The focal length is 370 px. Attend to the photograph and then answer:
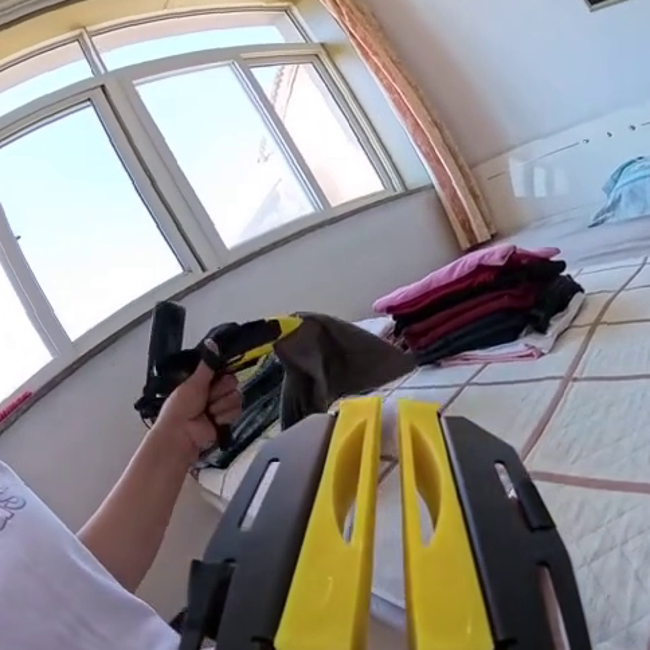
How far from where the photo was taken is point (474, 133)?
93.46 inches

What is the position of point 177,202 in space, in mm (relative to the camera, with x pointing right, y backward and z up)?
(-705, -1790, 618)

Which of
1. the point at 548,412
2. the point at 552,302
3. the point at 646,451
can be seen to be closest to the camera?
the point at 646,451

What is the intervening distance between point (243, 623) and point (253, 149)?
7.620 ft

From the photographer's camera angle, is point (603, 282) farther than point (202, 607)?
Yes

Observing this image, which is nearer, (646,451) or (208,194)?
(646,451)

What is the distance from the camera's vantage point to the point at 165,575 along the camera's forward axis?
1.203 metres

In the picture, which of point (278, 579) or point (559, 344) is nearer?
point (278, 579)

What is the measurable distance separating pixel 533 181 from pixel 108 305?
2.455 m

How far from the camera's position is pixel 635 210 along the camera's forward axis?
1.393m

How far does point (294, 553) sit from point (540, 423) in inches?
17.32

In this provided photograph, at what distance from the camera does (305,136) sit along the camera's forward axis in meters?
2.319

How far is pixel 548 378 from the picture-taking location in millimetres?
502

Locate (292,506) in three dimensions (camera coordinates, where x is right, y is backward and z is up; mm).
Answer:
(-8, -77, -39)

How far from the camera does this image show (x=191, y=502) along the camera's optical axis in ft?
4.359

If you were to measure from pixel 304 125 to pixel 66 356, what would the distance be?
6.102ft

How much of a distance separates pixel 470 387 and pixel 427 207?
203.1cm

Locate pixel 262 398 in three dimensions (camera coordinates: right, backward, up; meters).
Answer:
(-0.192, -1.133, -0.213)

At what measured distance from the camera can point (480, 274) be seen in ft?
2.131

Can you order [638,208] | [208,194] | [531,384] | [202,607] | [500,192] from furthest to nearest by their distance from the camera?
[500,192]
[208,194]
[638,208]
[531,384]
[202,607]

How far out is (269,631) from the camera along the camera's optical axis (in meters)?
0.050

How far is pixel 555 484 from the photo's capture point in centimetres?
29.9

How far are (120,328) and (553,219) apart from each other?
2.351 metres
